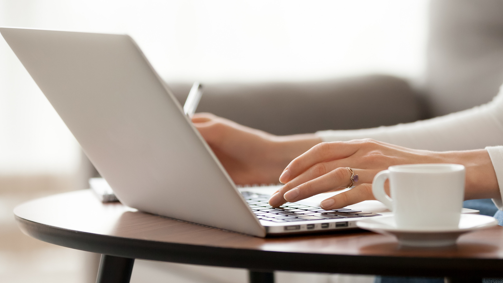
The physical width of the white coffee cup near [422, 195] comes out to 3.6in.
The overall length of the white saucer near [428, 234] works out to 5.4in.
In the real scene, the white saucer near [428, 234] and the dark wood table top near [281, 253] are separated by 5.7in, point to point.
